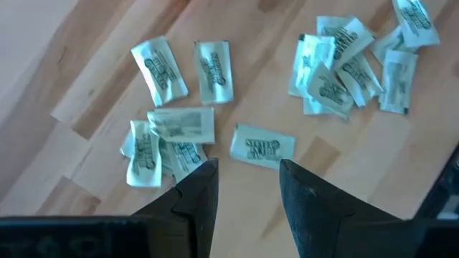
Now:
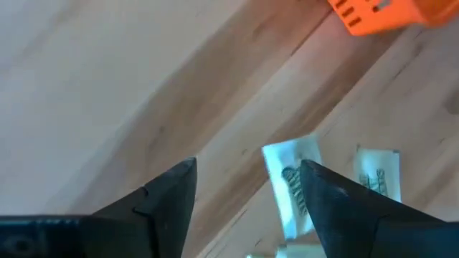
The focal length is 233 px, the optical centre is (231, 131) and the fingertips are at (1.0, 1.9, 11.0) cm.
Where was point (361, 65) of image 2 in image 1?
out of view
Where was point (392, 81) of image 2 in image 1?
out of view
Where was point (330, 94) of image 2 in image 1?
[174, 9]
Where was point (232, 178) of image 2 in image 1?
[114, 73]
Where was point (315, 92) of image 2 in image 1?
[162, 11]
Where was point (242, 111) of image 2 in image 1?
[114, 31]
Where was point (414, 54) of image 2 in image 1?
out of view
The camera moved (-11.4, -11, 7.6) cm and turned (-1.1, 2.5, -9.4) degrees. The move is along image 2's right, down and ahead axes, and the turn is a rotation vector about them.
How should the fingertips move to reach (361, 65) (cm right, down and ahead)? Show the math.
Same point in image 1: out of view, so can't triangulate
Estimated depth ≈ 15.4 cm
Right of the camera = (x - centre x) * depth / focal length = (361 - 231) * 15.4 / 233 = 8.6 cm
Down from the camera = (y - centre y) * depth / focal length = (65 - 131) * 15.4 / 233 = -4.4 cm
Offset = (right, down, depth) - fingertips = (8.6, -4.4, 15.4) - (1.0, 1.9, 11.0) = (7.6, -6.3, 4.4) cm
Between the fingers? no
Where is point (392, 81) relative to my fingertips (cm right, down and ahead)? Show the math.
Same point in image 1: out of view, so can't triangulate
Estimated depth ≈ 15.7 cm
Right of the camera ≈ 11.0 cm
Down from the camera ≈ -3.4 cm
Offset = (right, down, depth) - fingertips = (11.0, -3.4, 15.7) - (1.0, 1.9, 11.0) = (10.0, -5.3, 4.7) cm
Between the fingers? no
